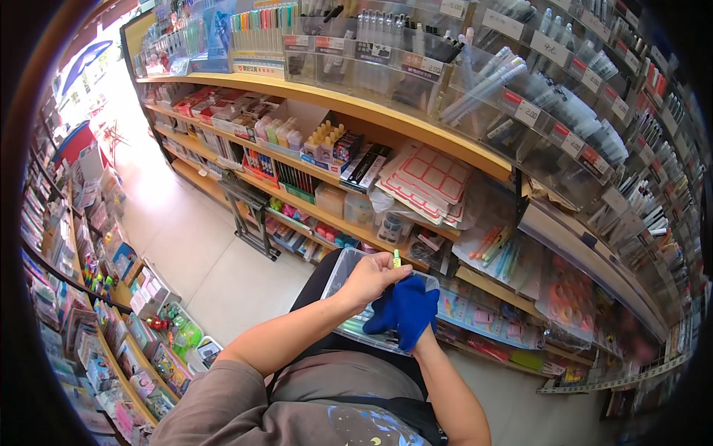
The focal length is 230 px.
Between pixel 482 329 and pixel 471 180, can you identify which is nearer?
pixel 471 180

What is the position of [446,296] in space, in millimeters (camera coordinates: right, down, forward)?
(235, 225, 658)

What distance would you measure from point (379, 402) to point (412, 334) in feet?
0.44

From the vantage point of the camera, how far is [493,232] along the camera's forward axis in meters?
0.50

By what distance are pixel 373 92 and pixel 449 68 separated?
0.13m

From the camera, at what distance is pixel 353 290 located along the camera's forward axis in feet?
1.01

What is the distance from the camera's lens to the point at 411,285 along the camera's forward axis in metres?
0.34

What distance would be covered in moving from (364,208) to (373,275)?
0.983 ft

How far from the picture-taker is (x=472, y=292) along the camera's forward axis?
0.68m

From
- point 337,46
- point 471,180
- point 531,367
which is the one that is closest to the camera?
point 337,46

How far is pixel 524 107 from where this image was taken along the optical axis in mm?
214

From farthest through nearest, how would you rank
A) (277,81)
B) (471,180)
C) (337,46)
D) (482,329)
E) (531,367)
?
(531,367)
(482,329)
(471,180)
(277,81)
(337,46)

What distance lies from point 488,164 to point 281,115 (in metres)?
0.55

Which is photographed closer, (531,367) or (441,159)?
(441,159)

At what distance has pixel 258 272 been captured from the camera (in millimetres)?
1104

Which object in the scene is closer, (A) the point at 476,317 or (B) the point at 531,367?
(A) the point at 476,317

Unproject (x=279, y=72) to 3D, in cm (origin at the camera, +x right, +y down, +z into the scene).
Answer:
(-18.4, -30.7, 36.1)

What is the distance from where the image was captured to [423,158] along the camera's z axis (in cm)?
44.6

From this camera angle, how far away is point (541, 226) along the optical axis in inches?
10.64

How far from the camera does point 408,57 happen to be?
9.59 inches

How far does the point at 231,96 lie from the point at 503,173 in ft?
2.90

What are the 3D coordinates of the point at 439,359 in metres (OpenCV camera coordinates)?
(0.105, 0.207, 0.294)

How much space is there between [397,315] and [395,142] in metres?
0.40
